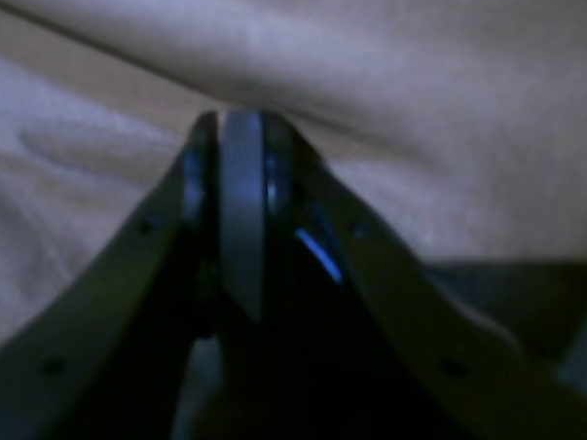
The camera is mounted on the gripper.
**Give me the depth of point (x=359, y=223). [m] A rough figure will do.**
0.09 metres

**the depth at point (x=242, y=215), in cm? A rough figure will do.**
9 centimetres

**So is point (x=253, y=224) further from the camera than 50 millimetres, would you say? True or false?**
true

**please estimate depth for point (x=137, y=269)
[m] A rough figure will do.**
0.07 metres

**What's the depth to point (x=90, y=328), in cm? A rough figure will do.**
6 centimetres

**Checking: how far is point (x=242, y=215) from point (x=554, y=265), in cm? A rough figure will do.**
6 centimetres

